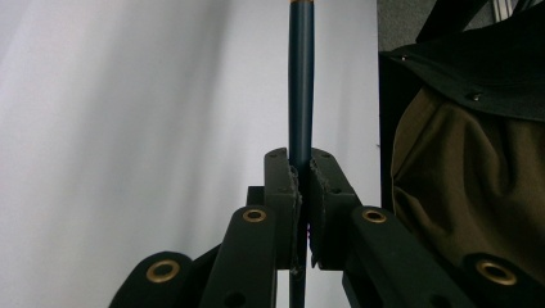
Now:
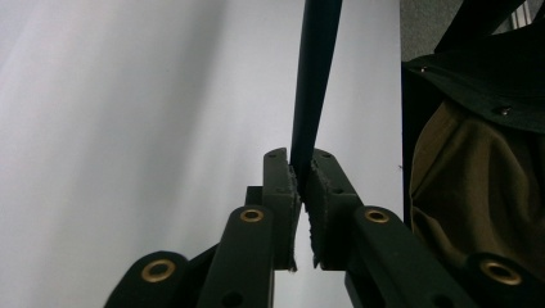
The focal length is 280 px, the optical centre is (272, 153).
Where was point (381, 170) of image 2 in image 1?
[360, 149]
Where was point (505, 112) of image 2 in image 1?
[477, 98]
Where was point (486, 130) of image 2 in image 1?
[461, 113]
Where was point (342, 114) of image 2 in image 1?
[324, 99]
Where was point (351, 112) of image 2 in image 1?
[333, 97]
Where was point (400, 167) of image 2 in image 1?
[377, 146]
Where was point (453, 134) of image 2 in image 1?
[431, 118]
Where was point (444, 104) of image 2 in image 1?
[422, 90]
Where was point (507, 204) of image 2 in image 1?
[479, 181]
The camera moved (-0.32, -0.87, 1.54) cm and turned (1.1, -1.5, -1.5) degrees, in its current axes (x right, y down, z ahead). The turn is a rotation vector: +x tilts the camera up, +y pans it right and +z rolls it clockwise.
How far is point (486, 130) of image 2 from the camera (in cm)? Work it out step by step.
Match in image 1: (461, 113)
Lens distortion: small
Corrected for the turn = (461, 113) rotated by (-1.1, 1.5, 1.5) degrees = (472, 123)
Disparity in x = 472 - 486 = -14 px
Pixels from centre = 472 - 272 = 200 px
Depth = (focal length * move right - pixels from centre * move ahead) / disparity = (280 * (-0.32) - 200 * 1.54) / (-14) = (-89.6 - 308) / (-14) = -397.6 / (-14) = 28.4 cm
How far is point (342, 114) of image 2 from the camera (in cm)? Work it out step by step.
Match in image 1: (324, 99)
Lens distortion: small
Corrected for the turn = (324, 99) rotated by (-1.1, 1.5, 1.5) degrees = (333, 106)
Disparity in x = 333 - 342 = -9 px, too small to triangulate
Depth by eye ~ 20.6 cm
